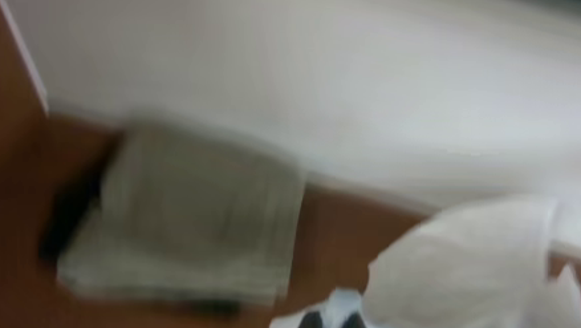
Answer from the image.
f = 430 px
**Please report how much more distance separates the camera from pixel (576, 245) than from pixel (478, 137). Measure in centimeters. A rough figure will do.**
12

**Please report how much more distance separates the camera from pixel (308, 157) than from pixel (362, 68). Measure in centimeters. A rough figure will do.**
16

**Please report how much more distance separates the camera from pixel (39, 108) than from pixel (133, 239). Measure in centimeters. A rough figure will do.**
19

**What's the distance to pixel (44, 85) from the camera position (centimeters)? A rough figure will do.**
76

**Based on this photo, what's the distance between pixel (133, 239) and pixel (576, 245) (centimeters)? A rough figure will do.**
73

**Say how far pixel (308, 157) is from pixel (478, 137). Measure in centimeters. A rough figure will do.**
27

